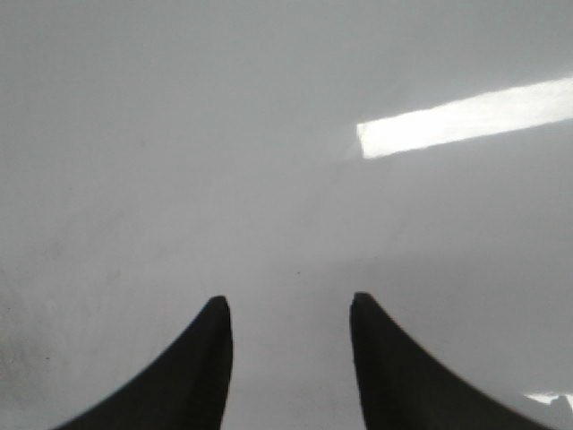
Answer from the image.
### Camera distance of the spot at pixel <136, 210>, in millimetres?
296 mm

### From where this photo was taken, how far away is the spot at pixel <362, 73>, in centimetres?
25.0 cm

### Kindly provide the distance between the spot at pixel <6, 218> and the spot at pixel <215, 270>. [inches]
7.8 in

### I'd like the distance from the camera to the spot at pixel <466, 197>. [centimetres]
21.1 cm

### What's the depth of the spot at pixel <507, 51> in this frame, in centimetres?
22.2 cm

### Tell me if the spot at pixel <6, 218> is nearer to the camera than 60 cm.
Yes

